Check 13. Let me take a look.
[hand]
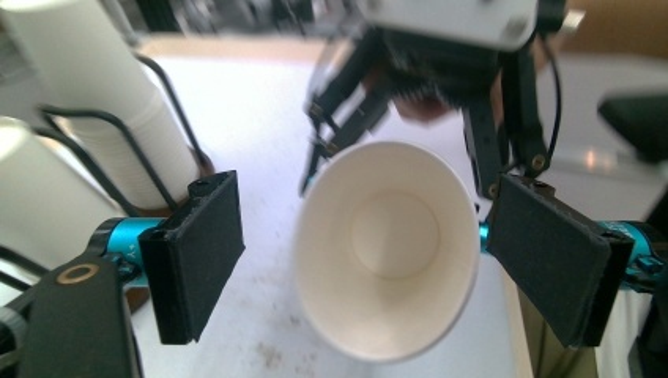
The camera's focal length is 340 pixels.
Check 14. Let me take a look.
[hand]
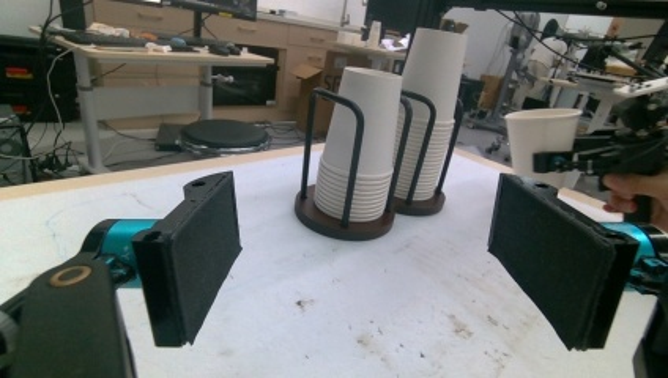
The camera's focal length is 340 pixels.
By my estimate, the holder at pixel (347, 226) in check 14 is 0.329 m from the camera.
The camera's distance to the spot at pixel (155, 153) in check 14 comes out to 2.023 m.
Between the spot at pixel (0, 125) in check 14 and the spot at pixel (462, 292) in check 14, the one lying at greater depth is the spot at pixel (0, 125) in check 14.
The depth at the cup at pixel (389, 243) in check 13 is 0.114 m.
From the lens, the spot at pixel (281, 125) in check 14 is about 2.946 m away.
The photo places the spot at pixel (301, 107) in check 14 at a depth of 2.906 m.
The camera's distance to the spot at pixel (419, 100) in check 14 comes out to 0.349 m.
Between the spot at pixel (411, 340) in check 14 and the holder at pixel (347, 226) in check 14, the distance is 0.126 m.
